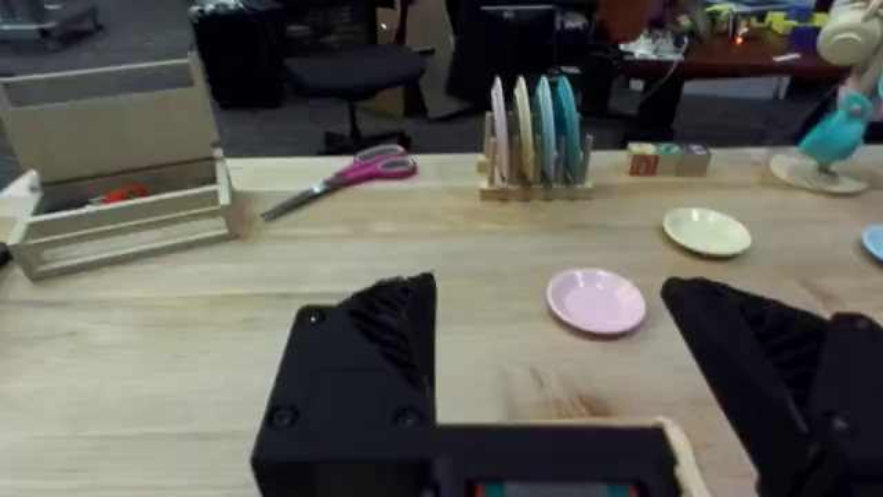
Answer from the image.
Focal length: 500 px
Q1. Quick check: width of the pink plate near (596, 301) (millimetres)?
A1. About 79 mm

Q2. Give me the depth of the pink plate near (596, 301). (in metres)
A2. About 0.425 m

